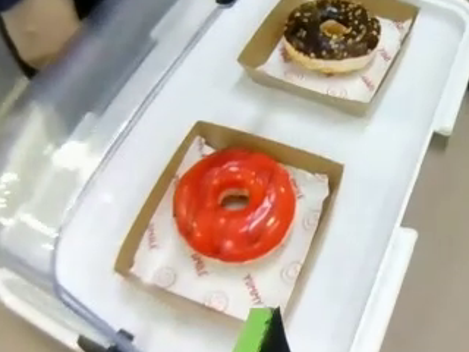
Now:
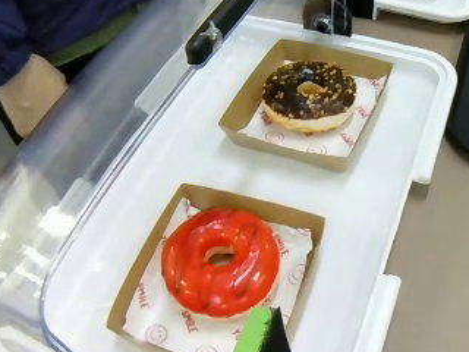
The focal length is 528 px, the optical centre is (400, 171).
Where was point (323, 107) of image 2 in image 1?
[346, 49]
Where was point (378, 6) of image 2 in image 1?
out of view
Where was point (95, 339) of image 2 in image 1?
[103, 280]
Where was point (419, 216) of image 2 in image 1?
[439, 166]
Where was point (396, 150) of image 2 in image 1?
[418, 97]
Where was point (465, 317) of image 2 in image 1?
out of view
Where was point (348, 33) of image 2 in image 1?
out of view
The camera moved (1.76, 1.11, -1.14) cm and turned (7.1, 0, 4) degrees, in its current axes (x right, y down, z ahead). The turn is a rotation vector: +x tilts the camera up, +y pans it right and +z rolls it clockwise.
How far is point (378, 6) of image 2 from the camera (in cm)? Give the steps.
Match in image 1: out of view, so can't triangulate
Depth ≈ 64.2 cm
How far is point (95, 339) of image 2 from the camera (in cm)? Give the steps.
Match in image 1: (103, 280)
Lens distortion: too large to triangulate
Depth ≈ 35.4 cm
